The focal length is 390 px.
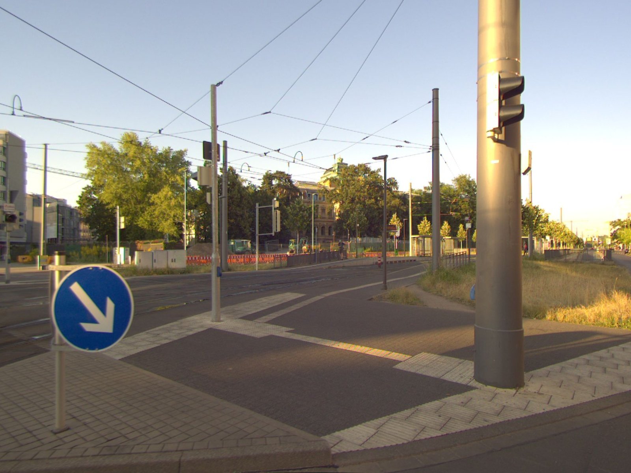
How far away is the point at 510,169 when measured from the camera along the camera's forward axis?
4195 millimetres

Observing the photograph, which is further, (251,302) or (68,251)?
(68,251)

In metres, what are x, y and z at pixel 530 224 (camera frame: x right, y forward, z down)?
(22.33, 40.24, -1.18)

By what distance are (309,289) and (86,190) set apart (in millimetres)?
74474

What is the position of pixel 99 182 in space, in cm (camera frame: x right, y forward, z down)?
(-4035, 7300, -962)

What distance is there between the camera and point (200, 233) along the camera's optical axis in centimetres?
7623

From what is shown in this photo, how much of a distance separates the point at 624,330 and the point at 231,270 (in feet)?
61.8

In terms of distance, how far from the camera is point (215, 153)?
25.9 feet

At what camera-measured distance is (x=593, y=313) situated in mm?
8211

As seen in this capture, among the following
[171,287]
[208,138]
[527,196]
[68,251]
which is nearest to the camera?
[208,138]

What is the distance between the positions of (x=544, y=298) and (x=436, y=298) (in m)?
2.71

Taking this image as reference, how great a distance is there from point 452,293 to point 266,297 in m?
5.84

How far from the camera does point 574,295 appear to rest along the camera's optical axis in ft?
32.1

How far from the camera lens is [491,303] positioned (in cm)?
413

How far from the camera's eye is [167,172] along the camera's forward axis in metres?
67.3

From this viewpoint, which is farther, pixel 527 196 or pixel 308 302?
pixel 527 196

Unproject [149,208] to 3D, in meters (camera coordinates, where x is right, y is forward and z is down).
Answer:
(-28.21, 66.32, -4.58)

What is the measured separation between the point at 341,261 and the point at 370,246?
161ft

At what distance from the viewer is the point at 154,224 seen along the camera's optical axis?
69465mm

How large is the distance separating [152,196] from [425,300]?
6222cm

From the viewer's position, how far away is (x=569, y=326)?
6.94 m

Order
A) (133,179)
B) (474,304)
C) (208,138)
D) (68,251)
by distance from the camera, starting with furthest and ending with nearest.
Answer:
(133,179)
(68,251)
(208,138)
(474,304)

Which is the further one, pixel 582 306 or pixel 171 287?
pixel 171 287
